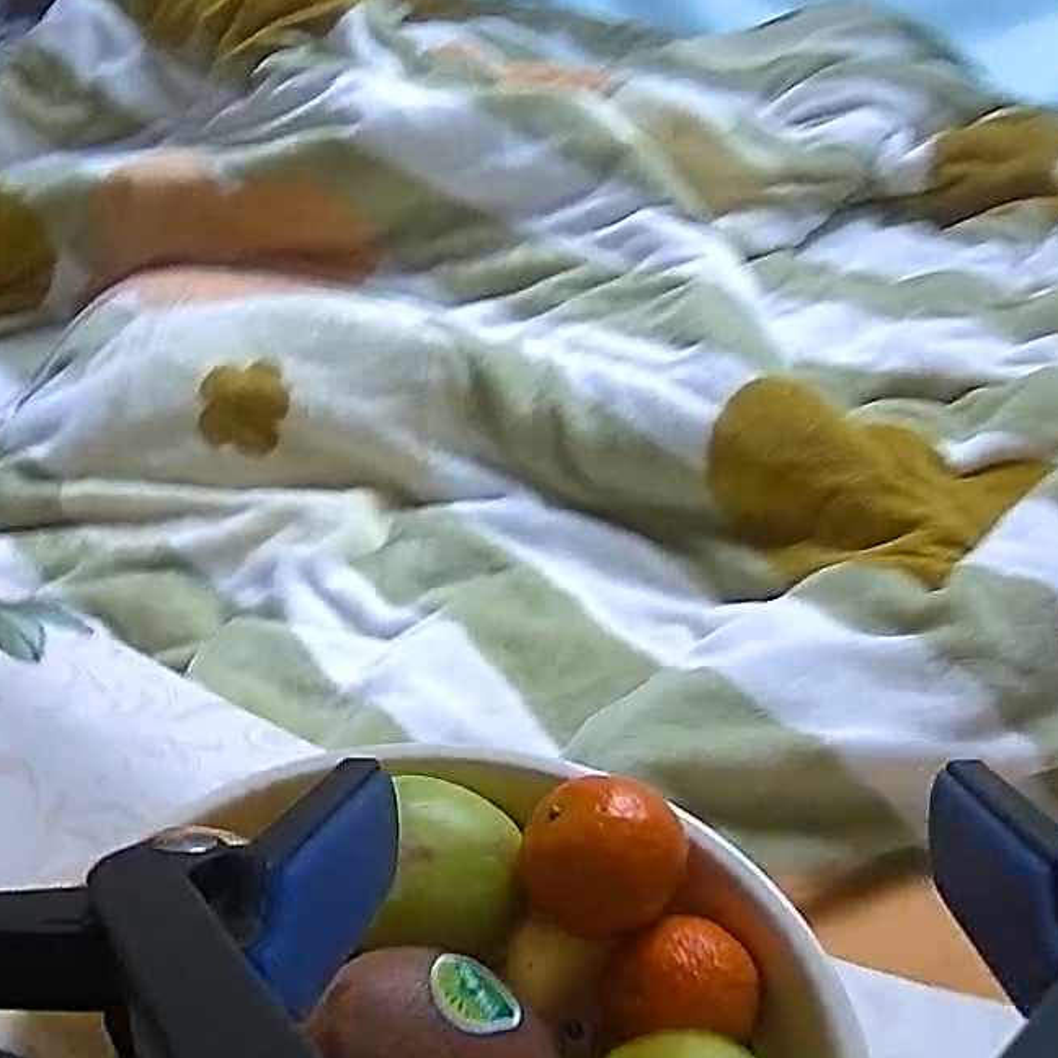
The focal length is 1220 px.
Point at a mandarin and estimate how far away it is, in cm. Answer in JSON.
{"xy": [604, 830], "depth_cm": 24.9}
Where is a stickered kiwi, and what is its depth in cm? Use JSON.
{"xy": [433, 1017], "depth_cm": 20.7}
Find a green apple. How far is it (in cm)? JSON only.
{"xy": [449, 862], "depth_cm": 24.8}
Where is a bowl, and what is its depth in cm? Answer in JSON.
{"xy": [831, 1001], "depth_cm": 23.3}
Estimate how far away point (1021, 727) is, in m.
0.49
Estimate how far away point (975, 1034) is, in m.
0.27
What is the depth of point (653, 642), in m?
0.59
